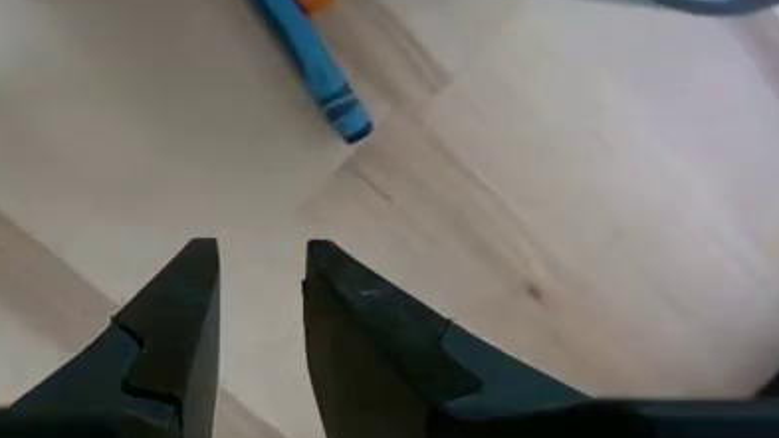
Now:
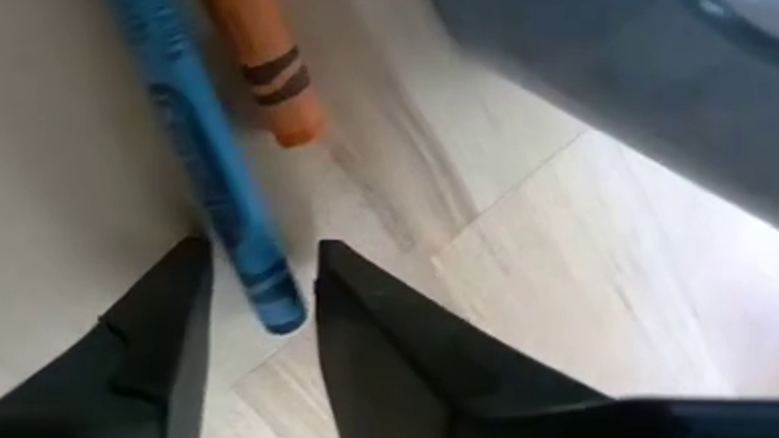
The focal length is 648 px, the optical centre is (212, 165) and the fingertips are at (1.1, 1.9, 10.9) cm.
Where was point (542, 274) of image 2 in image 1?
[517, 122]
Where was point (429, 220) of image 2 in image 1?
[412, 86]
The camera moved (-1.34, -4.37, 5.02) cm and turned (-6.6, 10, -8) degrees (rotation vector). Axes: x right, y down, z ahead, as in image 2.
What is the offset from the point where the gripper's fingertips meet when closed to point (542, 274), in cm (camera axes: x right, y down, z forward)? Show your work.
Match in image 1: (517, 122)
Lens distortion: small
With the camera's turn undone = (517, 122) rotated by (6.6, -10, 8) degrees = (399, 85)
Parallax in y = 85 - 274 = -189 px
Pixels from centre = 85 - 165 = -80 px
Depth = (focal length * move down - pixels from centre * move ahead) / parallax = (648 * (-4.37) - (-80) * 5.02) / (-189) = (-2831.76 - (-401.6)) / (-189) = -2430.16 / (-189) = 12.9 cm
Right of the camera = (x - centre x) * depth / focal length = (542 - 212) * 12.9 / 648 = 6.6 cm
Down from the camera = (y - centre y) * depth / focal length = (274 - 165) * 12.9 / 648 = 2.2 cm
Offset = (right, down, depth) - fingertips = (6.6, 2.2, 12.9) - (1.1, 1.9, 10.9) = (5.5, 0.3, 2.0) cm
Is that point where the fingertips would close? no
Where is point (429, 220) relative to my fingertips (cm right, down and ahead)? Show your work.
Match in image 1: (412, 86)
Lens distortion: small
With the camera's turn undone = (412, 86) rotated by (6.6, -10, 8) degrees = (310, 34)
Parallax in y = 34 - 220 = -186 px
Pixels from centre = 34 - 165 = -131 px
Depth = (focal length * move down - pixels from centre * move ahead) / parallax = (648 * (-4.37) - (-131) * 5.02) / (-186) = (-2831.76 - (-657.62)) / (-186) = -2174.14 / (-186) = 11.7 cm
Right of the camera = (x - centre x) * depth / focal length = (429 - 212) * 11.7 / 648 = 3.9 cm
Down from the camera = (y - centre y) * depth / focal length = (220 - 165) * 11.7 / 648 = 1.0 cm
Offset = (right, down, depth) - fingertips = (3.9, 1.0, 11.7) - (1.1, 1.9, 10.9) = (2.8, -0.9, 0.8) cm
Is that point where the fingertips would close? maybe
